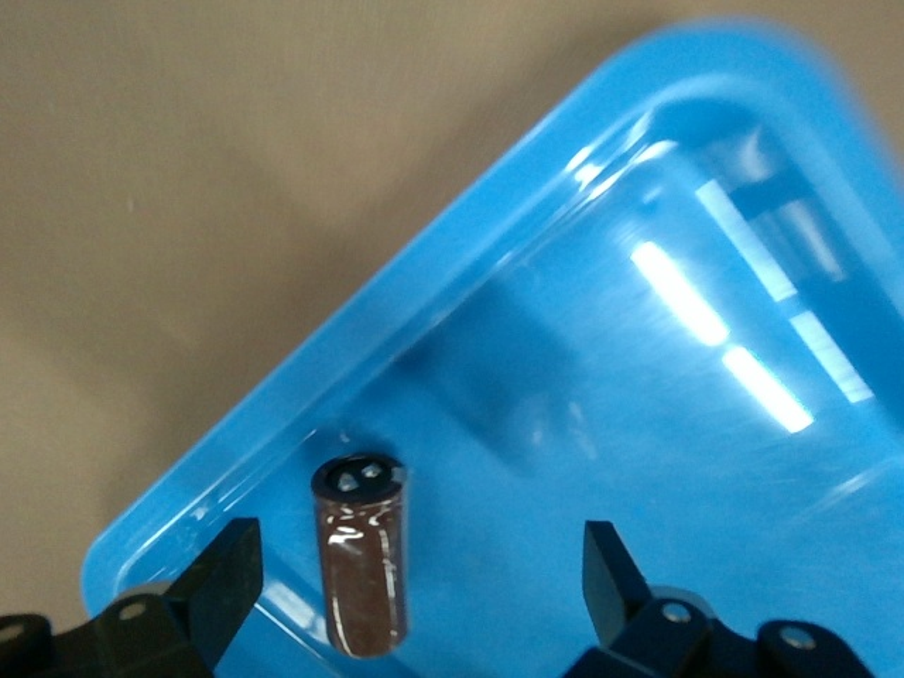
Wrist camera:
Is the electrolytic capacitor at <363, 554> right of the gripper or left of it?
left
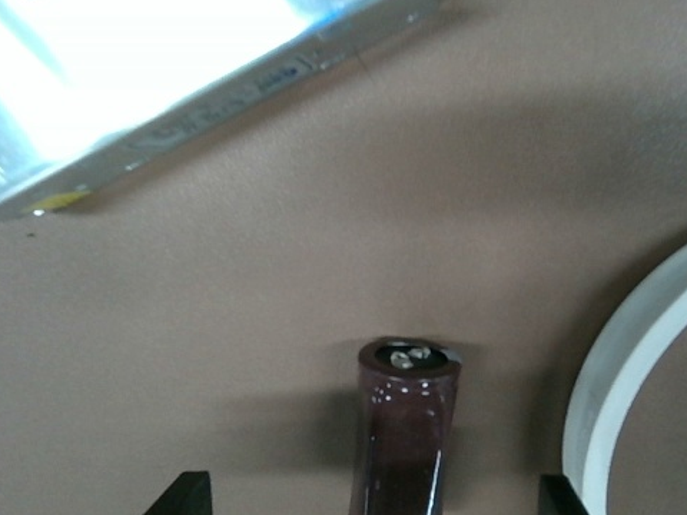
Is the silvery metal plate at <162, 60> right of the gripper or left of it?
left
